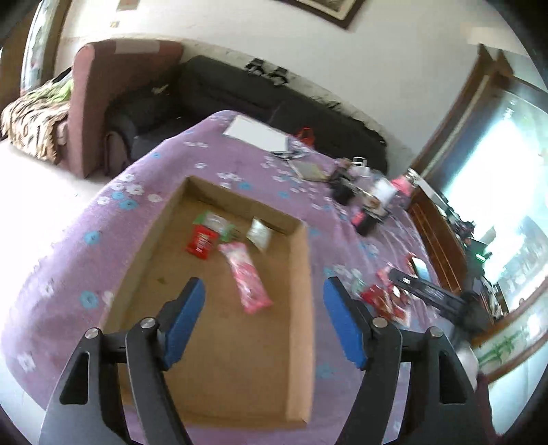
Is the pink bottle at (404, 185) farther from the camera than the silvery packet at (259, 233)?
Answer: Yes.
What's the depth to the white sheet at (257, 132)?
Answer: It's roughly 0.626 metres from the lens.
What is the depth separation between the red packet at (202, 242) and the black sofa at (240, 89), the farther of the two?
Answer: It's 1.038 metres deeper.
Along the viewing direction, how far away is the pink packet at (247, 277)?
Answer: Maybe 0.249 metres.
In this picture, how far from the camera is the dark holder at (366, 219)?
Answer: Approximately 0.462 metres.
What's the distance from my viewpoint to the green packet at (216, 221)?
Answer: Roughly 0.289 metres from the viewpoint.
